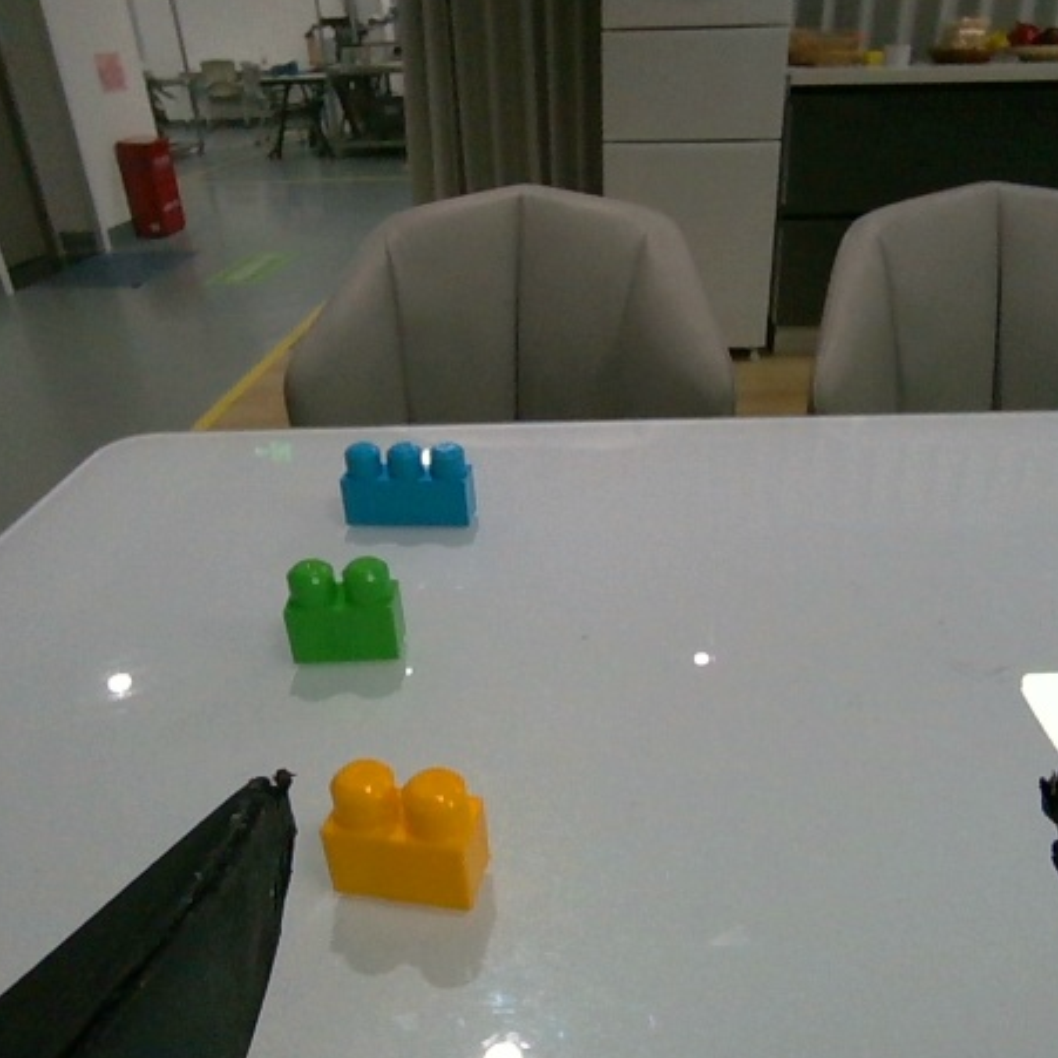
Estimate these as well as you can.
What's the depth of the small plastic yellow block in this frame? -> 0.384 meters
How much is the width of the small plastic yellow block? -> 0.067 meters
